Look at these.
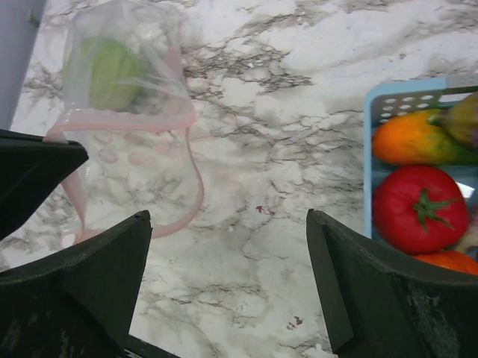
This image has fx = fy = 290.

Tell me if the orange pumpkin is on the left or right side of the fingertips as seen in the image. right
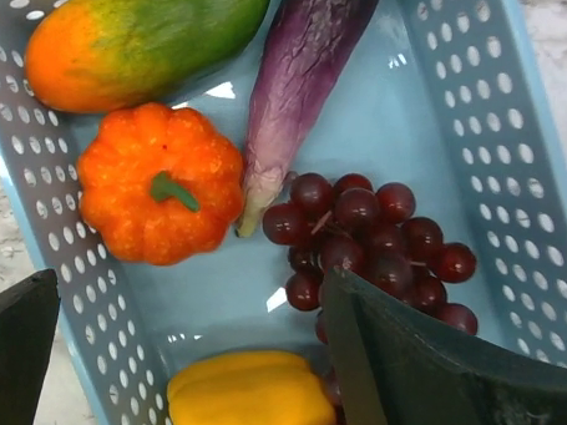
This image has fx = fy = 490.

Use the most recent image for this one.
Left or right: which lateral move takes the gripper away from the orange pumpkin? right
